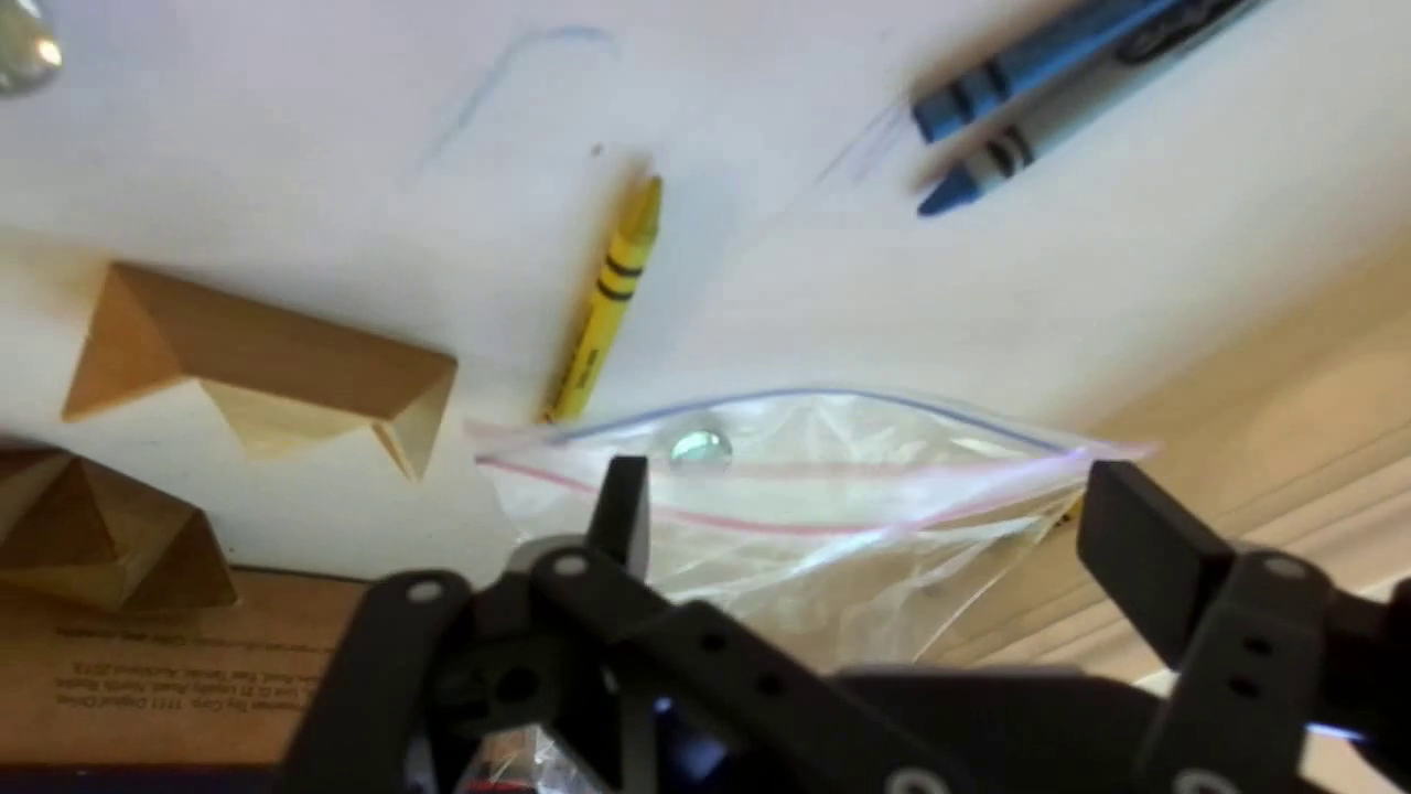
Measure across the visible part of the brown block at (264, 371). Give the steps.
Real size ≈ 2.7 cm
Opposite edges: (243, 444), (282, 309)
Apparent size = √((282 - 243)² + (444 - 309)²) = 141 px
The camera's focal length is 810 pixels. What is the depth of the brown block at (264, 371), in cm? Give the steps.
Distance from the camera = focal length × real size / apparent size = 810 × 2.7 / 141 = 15.5 cm
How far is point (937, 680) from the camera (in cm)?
9.5
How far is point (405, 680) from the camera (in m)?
0.090
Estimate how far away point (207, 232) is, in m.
0.139
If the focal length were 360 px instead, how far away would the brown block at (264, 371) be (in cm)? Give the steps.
Distance from the camera = focal length × real size / apparent size = 360 × 2.7 / 141 = 6.9 cm
